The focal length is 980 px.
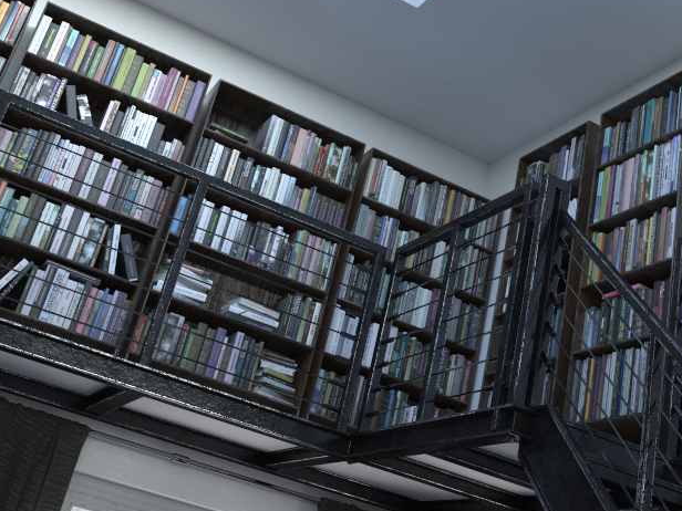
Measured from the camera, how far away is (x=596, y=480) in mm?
2746

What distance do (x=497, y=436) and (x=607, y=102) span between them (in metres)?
2.46

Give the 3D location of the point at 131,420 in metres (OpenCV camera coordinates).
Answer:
(-0.95, 0.75, 4.59)

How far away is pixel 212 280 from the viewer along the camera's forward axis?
16.3 feet

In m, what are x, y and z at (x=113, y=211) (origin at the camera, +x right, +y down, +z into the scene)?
(-1.04, -0.20, 4.52)

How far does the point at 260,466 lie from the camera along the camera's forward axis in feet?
15.7

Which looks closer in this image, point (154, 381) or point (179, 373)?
point (154, 381)

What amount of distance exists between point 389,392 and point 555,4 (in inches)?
81.1

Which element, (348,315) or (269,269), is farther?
(348,315)

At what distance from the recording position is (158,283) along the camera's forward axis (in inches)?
180

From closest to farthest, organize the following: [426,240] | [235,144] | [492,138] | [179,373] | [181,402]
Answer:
[181,402], [426,240], [179,373], [235,144], [492,138]

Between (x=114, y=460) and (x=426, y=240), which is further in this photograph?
(x=114, y=460)

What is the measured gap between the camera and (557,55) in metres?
4.72

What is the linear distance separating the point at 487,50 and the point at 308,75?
1109mm

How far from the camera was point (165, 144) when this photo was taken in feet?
15.6

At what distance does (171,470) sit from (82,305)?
0.89 m

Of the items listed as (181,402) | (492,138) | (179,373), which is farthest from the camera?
(492,138)

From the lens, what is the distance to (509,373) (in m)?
3.19

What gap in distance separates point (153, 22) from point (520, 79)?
1.96 metres

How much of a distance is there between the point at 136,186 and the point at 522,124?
2147mm

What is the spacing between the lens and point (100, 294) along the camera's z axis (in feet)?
14.6

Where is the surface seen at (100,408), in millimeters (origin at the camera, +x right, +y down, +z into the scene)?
(-1033, 653, 4335)

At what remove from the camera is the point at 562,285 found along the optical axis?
15.5 feet
